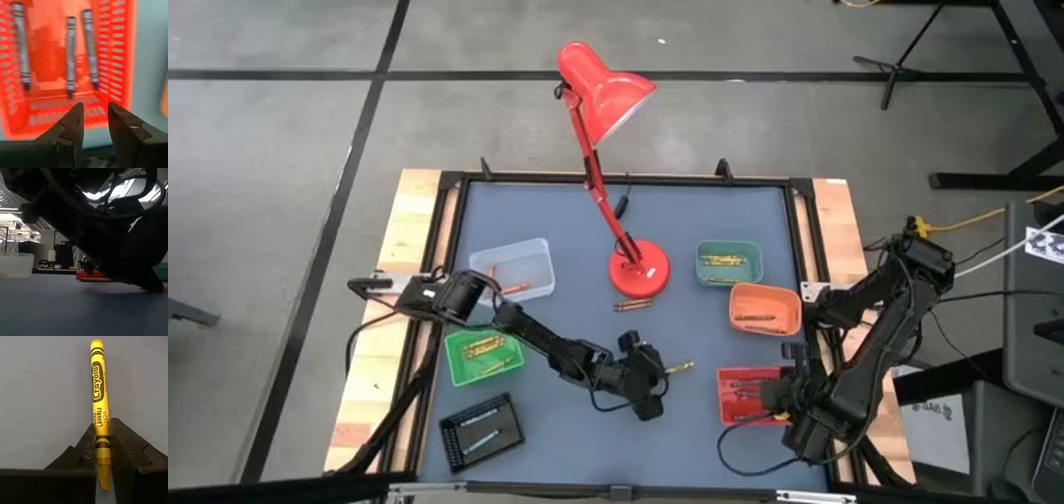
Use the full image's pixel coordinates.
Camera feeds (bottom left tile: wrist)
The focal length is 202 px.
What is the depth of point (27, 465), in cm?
10.4
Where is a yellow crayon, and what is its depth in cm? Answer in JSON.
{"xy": [98, 414], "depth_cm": 10.5}
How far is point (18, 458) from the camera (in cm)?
10.5
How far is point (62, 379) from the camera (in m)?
0.135
